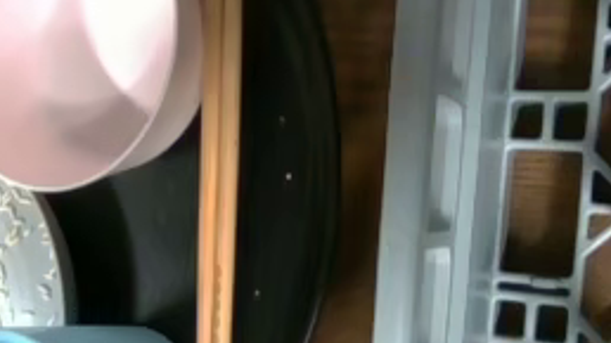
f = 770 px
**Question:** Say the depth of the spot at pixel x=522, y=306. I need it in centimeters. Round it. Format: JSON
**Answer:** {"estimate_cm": 26}

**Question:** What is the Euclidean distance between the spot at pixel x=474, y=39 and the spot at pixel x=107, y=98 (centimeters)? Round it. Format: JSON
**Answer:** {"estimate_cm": 18}

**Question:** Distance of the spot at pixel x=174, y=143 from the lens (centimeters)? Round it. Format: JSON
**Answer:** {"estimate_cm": 33}

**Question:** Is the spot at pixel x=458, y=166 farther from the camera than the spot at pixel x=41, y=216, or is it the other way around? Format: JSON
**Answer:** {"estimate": "spot at pixel x=41, y=216"}

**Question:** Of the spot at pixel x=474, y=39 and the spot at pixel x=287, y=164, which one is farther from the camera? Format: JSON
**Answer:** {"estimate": "spot at pixel x=287, y=164"}

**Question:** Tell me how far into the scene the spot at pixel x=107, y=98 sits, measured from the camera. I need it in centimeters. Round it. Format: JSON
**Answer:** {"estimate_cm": 34}

